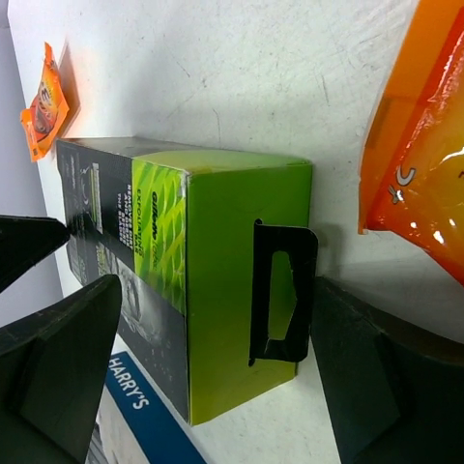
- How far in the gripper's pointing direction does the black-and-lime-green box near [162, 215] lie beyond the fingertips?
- Roughly 0.3 in ahead of the tips.
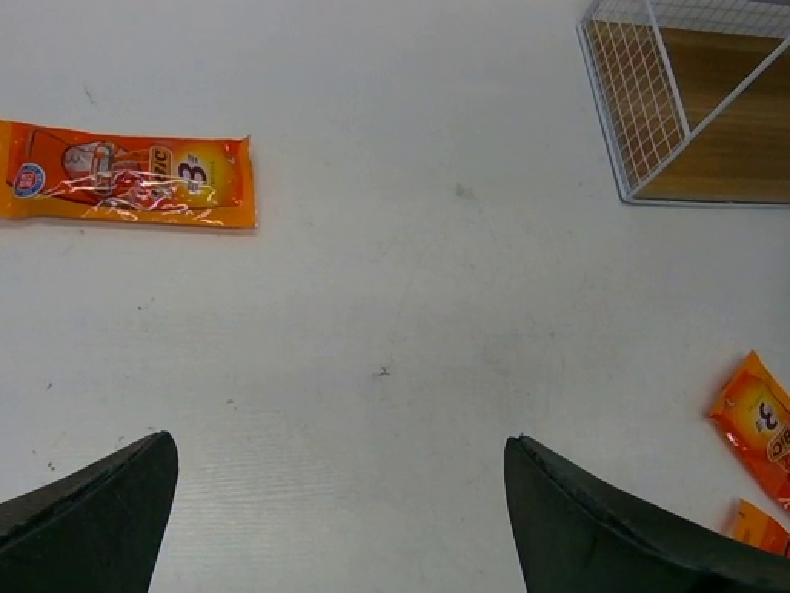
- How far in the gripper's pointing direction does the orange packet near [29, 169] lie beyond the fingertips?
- Roughly 10.6 in ahead of the tips.
